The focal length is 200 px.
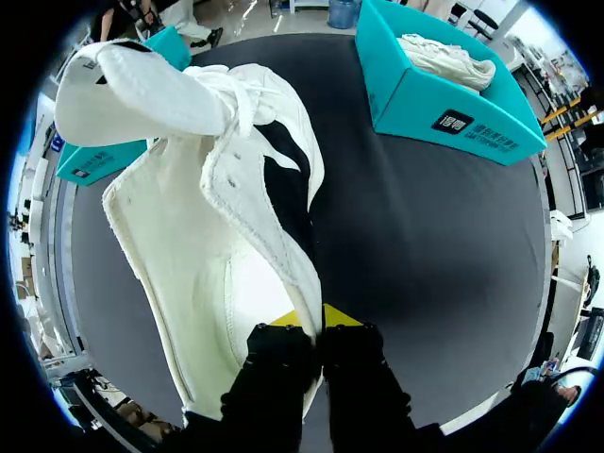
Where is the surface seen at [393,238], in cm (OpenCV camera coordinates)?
(10.6, 0.8, 26.3)

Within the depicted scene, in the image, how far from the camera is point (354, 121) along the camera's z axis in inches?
10.74

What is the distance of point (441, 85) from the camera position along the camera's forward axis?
0.144m

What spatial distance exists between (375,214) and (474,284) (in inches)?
9.12

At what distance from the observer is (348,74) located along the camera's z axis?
281mm

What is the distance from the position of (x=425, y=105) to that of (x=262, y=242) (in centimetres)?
25.8

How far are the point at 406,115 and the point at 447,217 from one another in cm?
16.9

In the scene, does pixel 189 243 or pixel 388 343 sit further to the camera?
pixel 388 343

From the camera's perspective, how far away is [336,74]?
280 mm

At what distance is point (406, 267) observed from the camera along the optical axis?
261 millimetres

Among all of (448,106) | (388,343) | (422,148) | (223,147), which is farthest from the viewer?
(422,148)

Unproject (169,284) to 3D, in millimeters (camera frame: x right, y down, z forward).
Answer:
(-151, 54, 157)

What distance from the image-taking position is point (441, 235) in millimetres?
265

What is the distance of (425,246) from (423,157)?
14.4 centimetres

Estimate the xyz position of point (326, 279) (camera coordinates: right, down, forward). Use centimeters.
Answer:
(1.2, 6.2, 25.6)

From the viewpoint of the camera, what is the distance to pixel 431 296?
0.259 metres

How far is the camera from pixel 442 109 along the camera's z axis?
18.7cm

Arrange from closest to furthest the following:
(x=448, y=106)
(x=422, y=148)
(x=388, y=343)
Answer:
(x=448, y=106) → (x=388, y=343) → (x=422, y=148)

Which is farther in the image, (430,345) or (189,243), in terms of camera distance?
(430,345)

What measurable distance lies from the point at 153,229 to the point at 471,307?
47.5cm

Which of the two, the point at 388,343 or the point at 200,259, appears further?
the point at 388,343

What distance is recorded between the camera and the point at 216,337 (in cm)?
16.2

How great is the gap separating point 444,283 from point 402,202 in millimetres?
148
